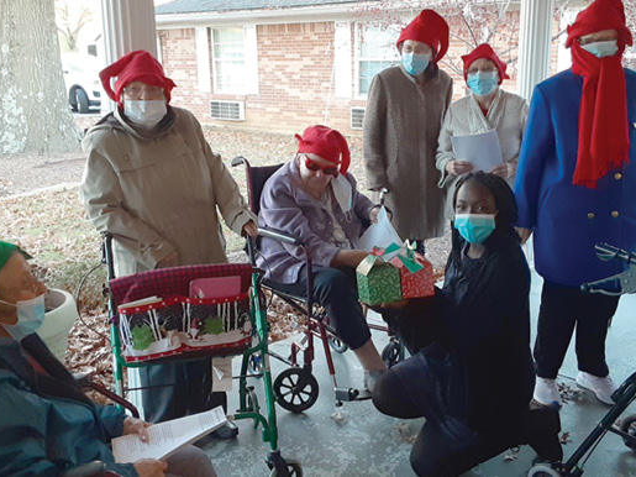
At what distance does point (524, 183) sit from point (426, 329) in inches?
34.8

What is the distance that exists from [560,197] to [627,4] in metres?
4.90

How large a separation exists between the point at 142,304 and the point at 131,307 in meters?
0.04

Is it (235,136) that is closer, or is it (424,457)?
(424,457)

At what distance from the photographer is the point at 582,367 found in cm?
330

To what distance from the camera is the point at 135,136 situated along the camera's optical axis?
8.80ft

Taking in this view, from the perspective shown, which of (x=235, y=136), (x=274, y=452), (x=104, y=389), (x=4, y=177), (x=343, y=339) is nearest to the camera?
(x=104, y=389)

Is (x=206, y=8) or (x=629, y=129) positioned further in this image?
(x=206, y=8)

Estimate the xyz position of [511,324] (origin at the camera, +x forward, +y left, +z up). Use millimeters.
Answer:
(2514, -686, -304)

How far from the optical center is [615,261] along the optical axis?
2901mm

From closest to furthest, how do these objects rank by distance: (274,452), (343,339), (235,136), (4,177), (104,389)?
1. (104,389)
2. (274,452)
3. (343,339)
4. (4,177)
5. (235,136)

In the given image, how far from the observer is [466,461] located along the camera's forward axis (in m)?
2.54

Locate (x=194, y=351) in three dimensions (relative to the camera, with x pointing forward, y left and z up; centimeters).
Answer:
(250, 43, -39)

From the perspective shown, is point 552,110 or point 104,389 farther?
point 552,110

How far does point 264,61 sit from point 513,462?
355 inches

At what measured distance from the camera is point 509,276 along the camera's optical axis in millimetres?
2463

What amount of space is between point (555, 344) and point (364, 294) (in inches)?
45.5

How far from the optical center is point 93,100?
10689mm

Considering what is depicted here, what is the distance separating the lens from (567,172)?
292 centimetres

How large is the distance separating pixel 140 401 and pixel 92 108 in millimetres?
8665

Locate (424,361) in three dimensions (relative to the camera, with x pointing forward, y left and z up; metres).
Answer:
(2.76, -0.41, -0.48)

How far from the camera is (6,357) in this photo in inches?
67.6

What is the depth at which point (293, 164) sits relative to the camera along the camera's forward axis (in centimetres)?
325
